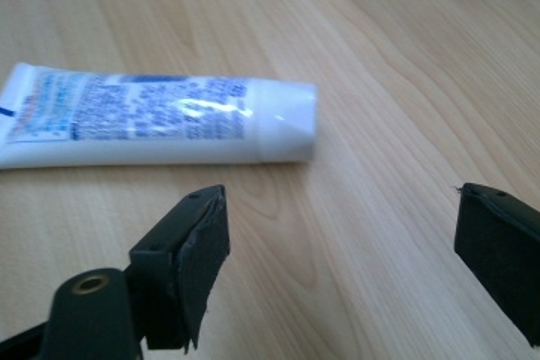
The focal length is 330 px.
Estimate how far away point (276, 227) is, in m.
0.158
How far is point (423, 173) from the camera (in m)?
0.180
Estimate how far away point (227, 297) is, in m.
0.143
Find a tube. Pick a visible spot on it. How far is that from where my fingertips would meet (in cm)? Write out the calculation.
Where the fingertips would meet: pixel (340, 198), depth: about 11.2 cm
Tube: pixel (158, 114), depth: about 14.0 cm
Ahead = object depth - fingertip depth = 14.0 - 11.2 = 2.8 cm
Right of the fingertips: about -7.6 cm
Down from the fingertips: about -3.4 cm
Distance = sqrt(ahead^2 + right^2 + down^2) = sqrt(2.8^2 + (-7.6)^2 + (-3.4)^2) = 8.8 cm
